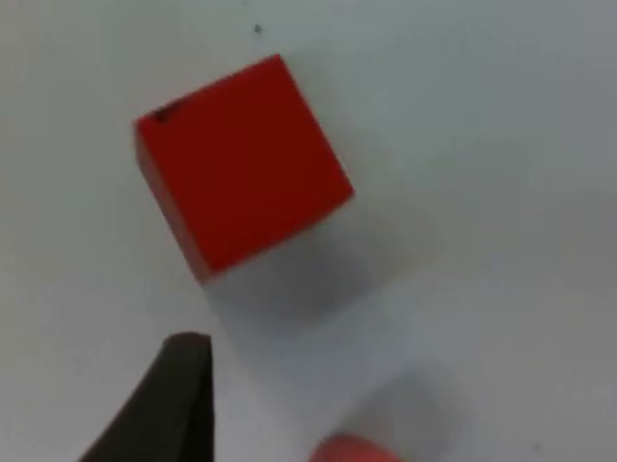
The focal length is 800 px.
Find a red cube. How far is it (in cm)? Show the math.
Position in the image: (241, 168)
Edges: (201, 89), (278, 242)
Apparent size = √((278 − 201)² + (242 − 89)²) = 171 px
Actual size ≈ 5.0 cm
Depth = focal length × actual size / apparent size = 800 × 5.0 / 171 = 23.4 cm
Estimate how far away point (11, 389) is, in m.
0.257
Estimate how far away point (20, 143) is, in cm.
27.4
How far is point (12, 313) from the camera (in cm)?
26.2
